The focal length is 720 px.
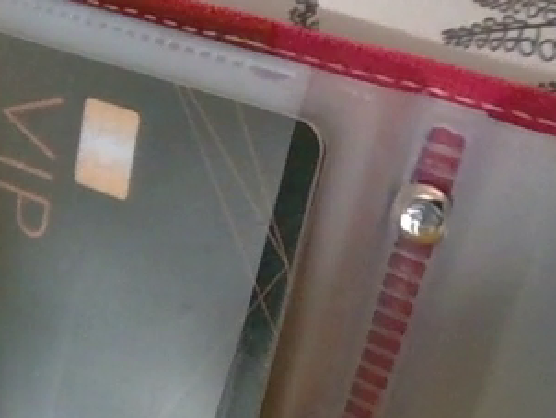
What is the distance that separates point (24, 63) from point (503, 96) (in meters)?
0.06

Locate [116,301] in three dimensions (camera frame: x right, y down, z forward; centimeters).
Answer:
(-2.2, 1.3, 9.7)

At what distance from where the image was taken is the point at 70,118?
0.315ft

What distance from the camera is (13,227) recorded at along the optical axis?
0.10 metres

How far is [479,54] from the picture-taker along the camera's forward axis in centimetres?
7.8

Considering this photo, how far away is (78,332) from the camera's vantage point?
0.10 m

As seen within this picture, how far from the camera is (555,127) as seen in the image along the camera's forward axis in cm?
7.4

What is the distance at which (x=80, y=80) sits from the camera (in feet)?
0.31

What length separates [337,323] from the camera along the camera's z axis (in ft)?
0.28

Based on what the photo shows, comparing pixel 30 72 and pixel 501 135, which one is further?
pixel 30 72

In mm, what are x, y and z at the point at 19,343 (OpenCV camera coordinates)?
(-39, 20, 106)

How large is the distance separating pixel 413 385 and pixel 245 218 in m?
0.03

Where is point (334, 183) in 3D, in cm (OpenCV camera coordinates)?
(0.6, -0.3, 8.3)

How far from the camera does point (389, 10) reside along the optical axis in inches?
3.18

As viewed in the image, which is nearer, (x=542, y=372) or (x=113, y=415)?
(x=542, y=372)

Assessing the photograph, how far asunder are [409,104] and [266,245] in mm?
24

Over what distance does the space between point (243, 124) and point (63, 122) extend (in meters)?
0.03

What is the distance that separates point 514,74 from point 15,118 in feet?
0.21

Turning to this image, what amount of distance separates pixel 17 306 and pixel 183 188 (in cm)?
3.5

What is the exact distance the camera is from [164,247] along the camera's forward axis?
9.3cm

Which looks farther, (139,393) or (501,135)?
(139,393)
